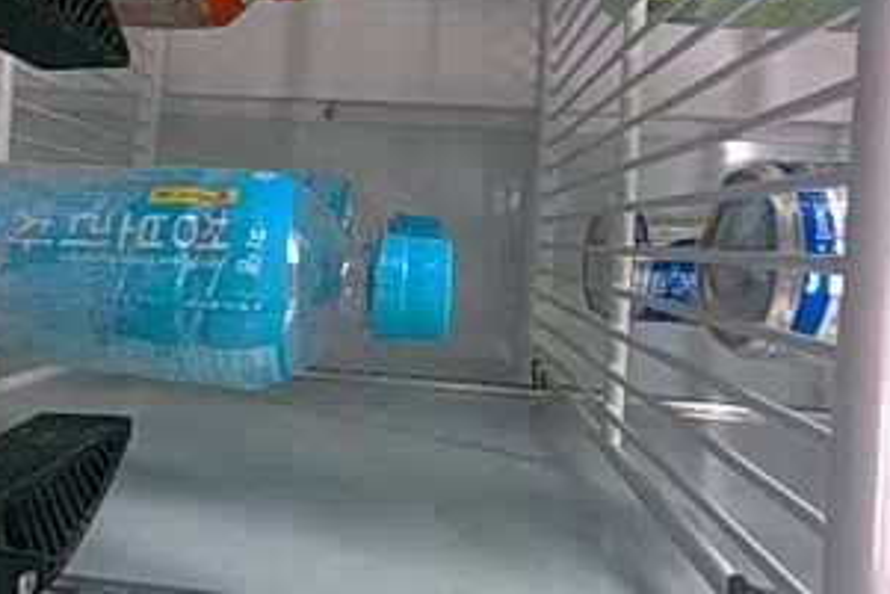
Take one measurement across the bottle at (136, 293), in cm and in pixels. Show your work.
True span ≈ 5.7 cm
Edges: (133, 372), (142, 171)
Span in pixels = √((142 - 133)² + (372 - 171)²) = 201 px
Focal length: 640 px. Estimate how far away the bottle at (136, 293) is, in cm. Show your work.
Depth = focal length × true span / span in pixels = 640 × 5.7 / 201 = 18.1 cm
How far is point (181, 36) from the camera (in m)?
0.462
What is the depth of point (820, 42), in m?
0.417
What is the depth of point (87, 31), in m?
0.161
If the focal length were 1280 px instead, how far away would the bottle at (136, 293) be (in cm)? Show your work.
Depth = focal length × true span / span in pixels = 1280 × 5.7 / 201 = 36.3 cm
